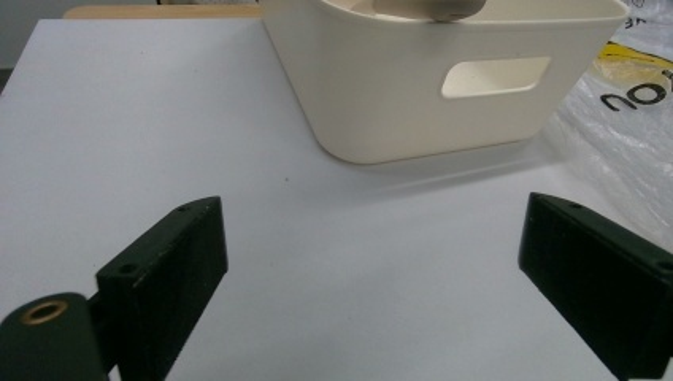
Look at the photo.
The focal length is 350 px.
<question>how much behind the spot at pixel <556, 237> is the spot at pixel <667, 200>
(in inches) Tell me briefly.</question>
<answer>By about 6.0 in.</answer>
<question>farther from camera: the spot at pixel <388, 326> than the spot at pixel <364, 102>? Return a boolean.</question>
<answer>false</answer>
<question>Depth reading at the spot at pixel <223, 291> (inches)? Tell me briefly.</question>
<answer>6.2 in or so.</answer>
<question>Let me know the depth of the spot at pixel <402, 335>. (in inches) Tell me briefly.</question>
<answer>Depth: 6.0 in.</answer>
